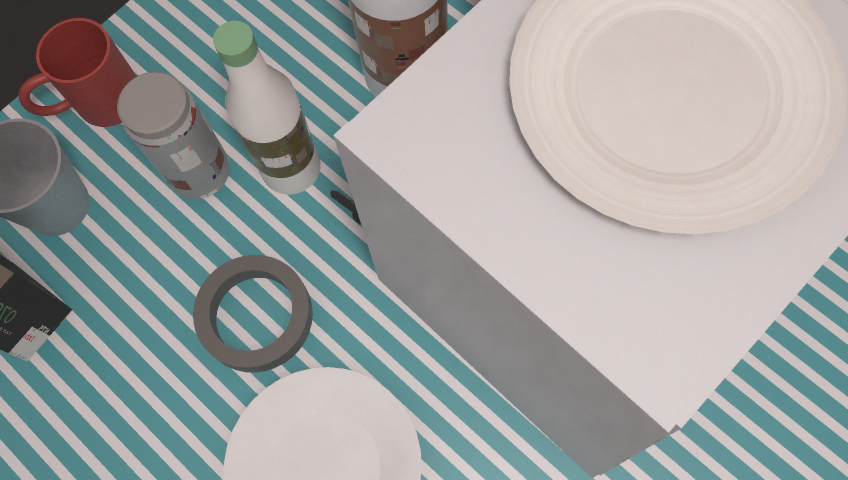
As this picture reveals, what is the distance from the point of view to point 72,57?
2.875 ft

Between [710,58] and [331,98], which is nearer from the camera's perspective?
[710,58]

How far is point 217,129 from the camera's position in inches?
34.99

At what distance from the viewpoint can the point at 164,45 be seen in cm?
92.5

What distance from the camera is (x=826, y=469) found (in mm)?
752

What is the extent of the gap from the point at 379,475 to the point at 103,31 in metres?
0.486

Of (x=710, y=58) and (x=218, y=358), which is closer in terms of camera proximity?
(x=710, y=58)

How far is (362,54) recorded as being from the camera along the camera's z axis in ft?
2.724

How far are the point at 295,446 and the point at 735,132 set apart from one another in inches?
18.16

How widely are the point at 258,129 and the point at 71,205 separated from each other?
222 mm

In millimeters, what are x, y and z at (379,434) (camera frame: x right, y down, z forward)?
(-39, 171, 771)

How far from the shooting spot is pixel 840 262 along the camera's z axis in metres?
0.813

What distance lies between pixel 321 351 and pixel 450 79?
344 millimetres

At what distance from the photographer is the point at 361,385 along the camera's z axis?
776 millimetres

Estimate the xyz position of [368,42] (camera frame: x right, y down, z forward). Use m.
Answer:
(-0.050, -0.178, 0.791)

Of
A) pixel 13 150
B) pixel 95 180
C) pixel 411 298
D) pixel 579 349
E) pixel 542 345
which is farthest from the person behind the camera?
pixel 95 180

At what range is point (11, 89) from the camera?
1789mm
